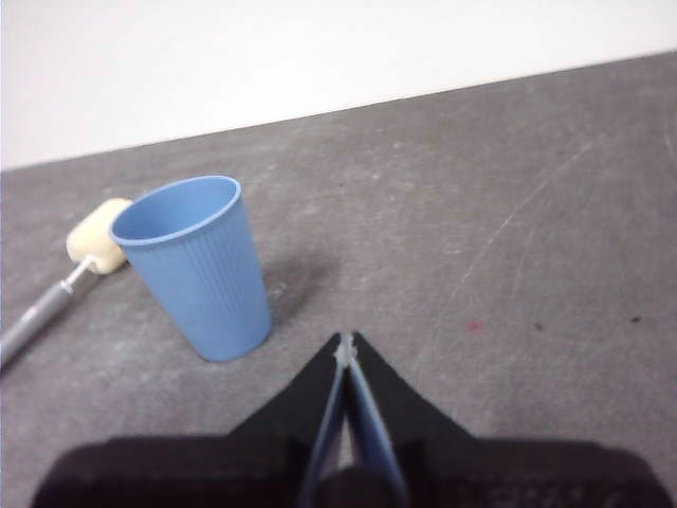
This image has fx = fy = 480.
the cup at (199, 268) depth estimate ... 0.28 m
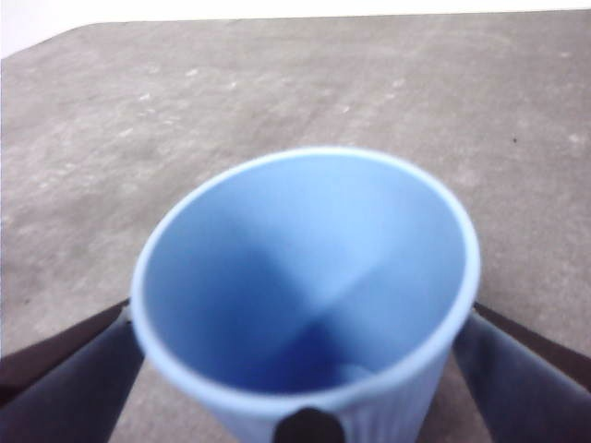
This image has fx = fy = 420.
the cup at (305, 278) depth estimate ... 0.15 m
